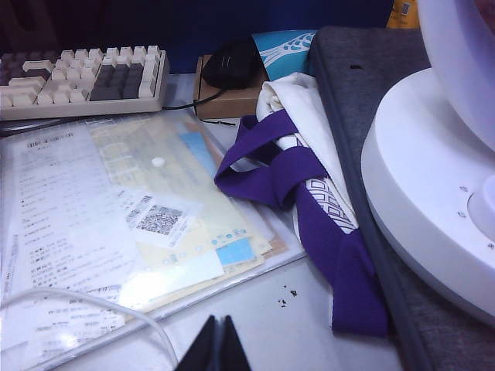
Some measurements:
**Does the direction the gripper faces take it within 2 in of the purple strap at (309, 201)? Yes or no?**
no

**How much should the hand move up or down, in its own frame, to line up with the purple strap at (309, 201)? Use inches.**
2.7 in down

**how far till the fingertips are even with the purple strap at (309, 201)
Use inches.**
6.2 in

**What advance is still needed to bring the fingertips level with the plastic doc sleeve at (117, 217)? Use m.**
0.173 m

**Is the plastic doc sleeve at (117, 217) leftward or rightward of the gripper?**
left

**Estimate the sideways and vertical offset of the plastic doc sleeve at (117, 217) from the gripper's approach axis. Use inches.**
4.2 in left; 3.8 in down

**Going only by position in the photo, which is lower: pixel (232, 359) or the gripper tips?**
pixel (232, 359)

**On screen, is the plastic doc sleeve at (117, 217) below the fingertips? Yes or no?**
no

